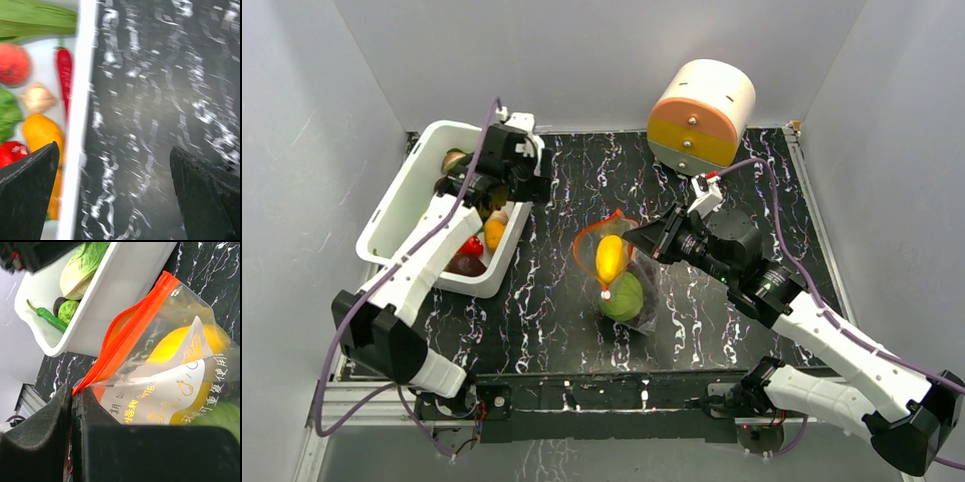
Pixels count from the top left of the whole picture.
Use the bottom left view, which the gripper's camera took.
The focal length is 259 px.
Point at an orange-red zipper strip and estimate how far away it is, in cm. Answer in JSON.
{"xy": [133, 332], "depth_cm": 15.6}
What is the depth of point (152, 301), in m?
0.172
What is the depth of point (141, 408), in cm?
15.5
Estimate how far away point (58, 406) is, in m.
0.106
